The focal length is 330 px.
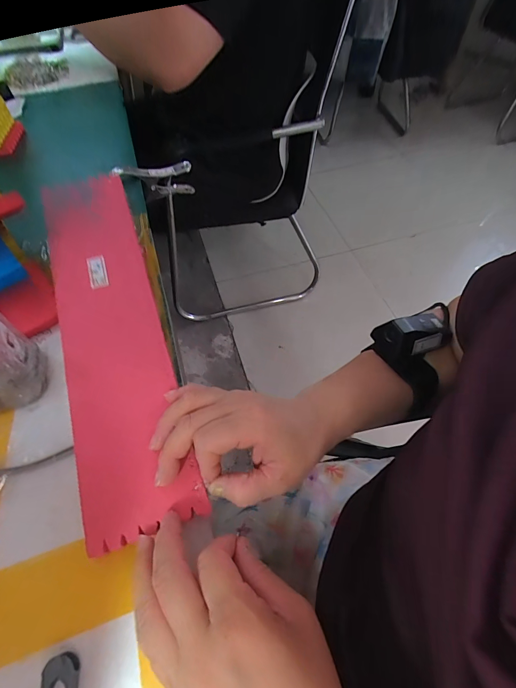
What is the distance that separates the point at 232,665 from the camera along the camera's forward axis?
5.76 inches

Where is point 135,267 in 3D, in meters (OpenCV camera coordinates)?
(-0.119, -0.074, 0.324)

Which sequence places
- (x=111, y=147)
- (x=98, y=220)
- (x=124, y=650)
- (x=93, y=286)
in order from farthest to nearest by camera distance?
1. (x=111, y=147)
2. (x=98, y=220)
3. (x=93, y=286)
4. (x=124, y=650)

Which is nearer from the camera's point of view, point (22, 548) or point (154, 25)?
point (22, 548)

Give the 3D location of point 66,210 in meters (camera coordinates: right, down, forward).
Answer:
(-0.204, -0.141, 0.354)

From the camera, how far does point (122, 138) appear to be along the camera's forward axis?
54.4cm

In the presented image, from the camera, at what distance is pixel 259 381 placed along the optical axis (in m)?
1.080

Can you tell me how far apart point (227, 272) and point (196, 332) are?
27.0 centimetres

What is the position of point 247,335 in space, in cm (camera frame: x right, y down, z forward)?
(-3.8, -3.1, 116.4)

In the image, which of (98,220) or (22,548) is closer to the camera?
(22,548)

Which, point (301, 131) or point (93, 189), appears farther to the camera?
point (301, 131)

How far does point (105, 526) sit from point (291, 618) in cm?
12.6

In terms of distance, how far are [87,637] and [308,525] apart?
26.8 cm

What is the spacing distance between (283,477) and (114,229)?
29.3cm

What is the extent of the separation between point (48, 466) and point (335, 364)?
0.970m

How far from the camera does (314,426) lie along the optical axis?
0.791 feet

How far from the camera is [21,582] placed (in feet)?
0.691

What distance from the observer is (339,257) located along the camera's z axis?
1308mm

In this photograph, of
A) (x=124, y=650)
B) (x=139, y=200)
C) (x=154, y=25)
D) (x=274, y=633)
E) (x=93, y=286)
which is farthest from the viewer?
(x=154, y=25)

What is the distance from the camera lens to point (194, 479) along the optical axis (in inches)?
9.13

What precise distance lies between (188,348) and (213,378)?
162mm

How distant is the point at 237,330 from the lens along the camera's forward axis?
3.870 feet

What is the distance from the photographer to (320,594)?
13.36 inches
